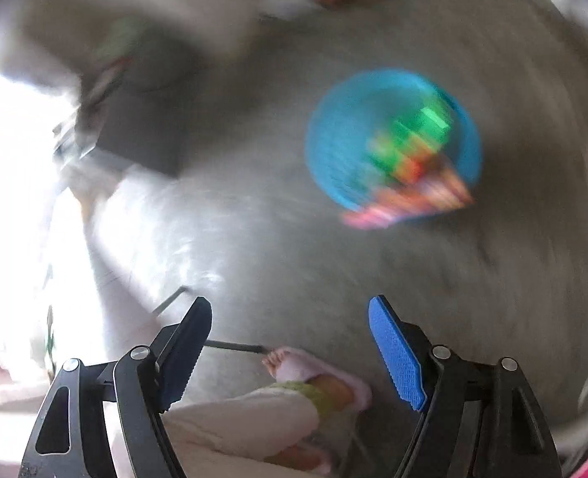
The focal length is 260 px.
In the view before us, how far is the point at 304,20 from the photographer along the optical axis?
29.47 inches

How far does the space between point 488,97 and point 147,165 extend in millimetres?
1121

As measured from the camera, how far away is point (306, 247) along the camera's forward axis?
58.4 centimetres

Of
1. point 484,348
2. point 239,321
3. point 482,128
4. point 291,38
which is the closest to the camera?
point 484,348

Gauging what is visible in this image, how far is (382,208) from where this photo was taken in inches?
14.47

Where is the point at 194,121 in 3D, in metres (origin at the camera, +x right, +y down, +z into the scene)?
(-0.399, -0.472, 0.908)

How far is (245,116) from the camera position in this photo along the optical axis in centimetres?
76.3

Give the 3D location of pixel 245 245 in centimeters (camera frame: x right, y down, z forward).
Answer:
(-12.7, 1.6, 67.0)

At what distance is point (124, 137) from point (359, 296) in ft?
2.978

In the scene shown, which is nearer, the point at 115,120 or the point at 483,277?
the point at 483,277

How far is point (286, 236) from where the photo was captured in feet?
2.012

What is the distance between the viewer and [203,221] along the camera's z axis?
77.0 cm

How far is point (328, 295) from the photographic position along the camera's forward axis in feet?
1.781

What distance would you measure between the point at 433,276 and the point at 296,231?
32.1cm

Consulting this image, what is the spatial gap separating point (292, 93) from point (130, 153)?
2.002 feet

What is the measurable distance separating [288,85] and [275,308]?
0.650m

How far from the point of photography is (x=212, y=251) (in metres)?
0.726

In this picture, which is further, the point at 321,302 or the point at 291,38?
the point at 291,38

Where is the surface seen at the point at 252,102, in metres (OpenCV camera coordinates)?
(-0.136, -0.449, 0.763)

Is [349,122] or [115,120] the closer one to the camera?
[349,122]

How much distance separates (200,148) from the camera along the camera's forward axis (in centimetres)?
84.7

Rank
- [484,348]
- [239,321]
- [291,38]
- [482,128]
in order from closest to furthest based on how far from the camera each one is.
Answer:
1. [484,348]
2. [482,128]
3. [239,321]
4. [291,38]

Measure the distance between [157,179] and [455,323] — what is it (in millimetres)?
1070
